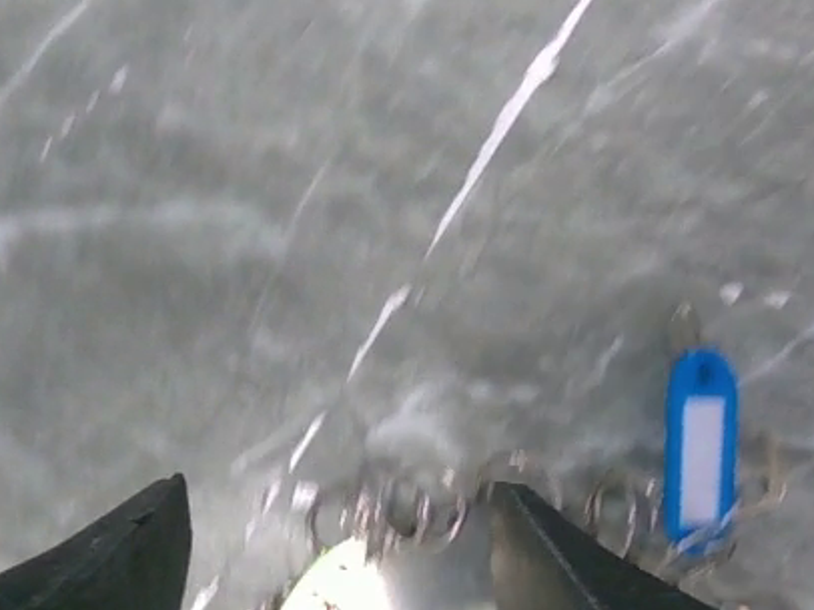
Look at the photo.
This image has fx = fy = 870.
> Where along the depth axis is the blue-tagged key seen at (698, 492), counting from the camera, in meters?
0.209
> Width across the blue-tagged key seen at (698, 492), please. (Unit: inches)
0.7
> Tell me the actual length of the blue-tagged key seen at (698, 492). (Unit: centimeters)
5.2
